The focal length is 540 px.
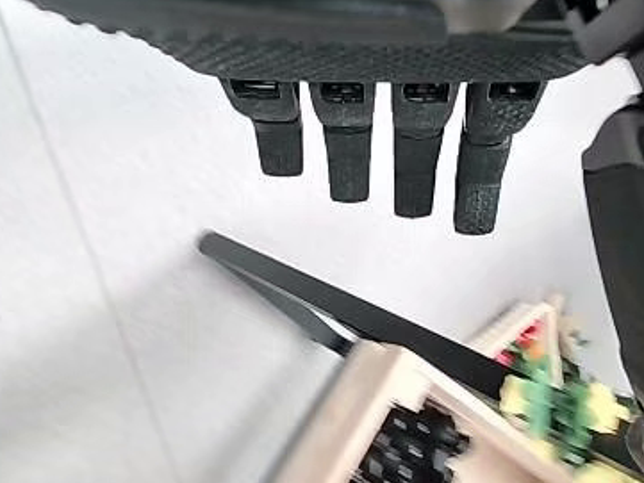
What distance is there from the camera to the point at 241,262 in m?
0.633

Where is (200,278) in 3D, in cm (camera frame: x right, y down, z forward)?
(-15.1, 4.6, 71.0)

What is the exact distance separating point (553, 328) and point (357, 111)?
49.78 inches

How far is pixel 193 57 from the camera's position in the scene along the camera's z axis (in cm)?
8.6

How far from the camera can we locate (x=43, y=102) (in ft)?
1.821

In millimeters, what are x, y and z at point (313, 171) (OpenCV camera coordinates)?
(-10, -101, 779)

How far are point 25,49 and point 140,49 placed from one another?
0.104m

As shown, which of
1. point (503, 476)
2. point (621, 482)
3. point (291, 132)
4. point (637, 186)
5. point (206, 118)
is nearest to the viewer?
point (637, 186)

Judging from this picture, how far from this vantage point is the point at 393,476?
0.420m

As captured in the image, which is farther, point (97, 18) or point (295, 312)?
point (295, 312)

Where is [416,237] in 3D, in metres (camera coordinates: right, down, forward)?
(0.172, -0.008, 0.960)

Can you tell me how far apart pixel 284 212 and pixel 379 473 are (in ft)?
1.380

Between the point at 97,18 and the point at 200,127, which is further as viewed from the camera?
the point at 200,127

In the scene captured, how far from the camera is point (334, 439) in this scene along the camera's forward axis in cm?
39.3

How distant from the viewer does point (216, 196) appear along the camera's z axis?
69.4 centimetres

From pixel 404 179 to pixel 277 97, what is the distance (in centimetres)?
5.2

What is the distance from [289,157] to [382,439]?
32.3cm

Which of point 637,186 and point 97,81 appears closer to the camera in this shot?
point 637,186

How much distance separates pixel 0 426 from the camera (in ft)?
1.990

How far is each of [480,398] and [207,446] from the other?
50.5 cm

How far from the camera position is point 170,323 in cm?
70.0

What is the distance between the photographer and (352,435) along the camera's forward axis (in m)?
0.371

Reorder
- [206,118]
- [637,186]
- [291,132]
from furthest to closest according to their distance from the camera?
[206,118] > [291,132] > [637,186]
